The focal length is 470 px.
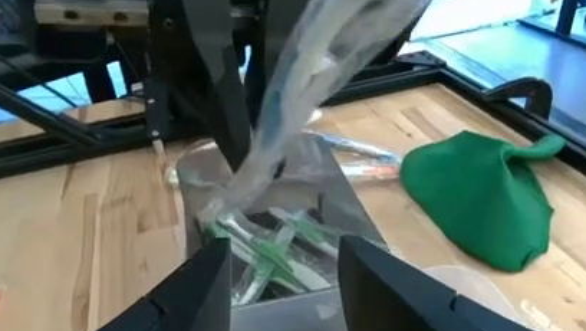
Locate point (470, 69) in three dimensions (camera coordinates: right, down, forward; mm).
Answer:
(1077, -585, 2964)

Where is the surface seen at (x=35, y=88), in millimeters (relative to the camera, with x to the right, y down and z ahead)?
(-455, -136, 776)

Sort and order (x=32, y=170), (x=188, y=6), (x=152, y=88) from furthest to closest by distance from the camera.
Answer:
(x=152, y=88) > (x=32, y=170) > (x=188, y=6)

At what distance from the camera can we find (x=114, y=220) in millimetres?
480

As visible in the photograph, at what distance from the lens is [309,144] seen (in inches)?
19.31

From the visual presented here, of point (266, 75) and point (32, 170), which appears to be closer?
point (266, 75)

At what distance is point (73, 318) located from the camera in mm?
370

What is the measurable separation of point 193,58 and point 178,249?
0.950 feet

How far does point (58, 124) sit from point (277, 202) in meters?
0.32

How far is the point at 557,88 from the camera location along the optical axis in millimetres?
2656

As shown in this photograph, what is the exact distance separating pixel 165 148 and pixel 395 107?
317 millimetres

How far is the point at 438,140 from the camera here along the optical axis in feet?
1.88

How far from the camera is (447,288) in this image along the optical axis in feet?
0.25

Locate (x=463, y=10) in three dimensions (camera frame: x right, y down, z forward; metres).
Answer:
(1.307, -1.198, 3.745)

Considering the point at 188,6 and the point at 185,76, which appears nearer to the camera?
the point at 188,6

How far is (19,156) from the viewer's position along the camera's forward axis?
58.0 cm

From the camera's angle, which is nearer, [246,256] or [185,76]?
[185,76]

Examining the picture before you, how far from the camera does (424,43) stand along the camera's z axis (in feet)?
11.14

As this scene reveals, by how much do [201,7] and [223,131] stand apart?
50 millimetres

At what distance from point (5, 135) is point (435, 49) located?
3088 mm

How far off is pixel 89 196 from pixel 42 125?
0.12 m

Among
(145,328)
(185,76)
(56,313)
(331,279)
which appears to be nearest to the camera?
(145,328)

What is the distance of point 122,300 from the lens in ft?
1.27
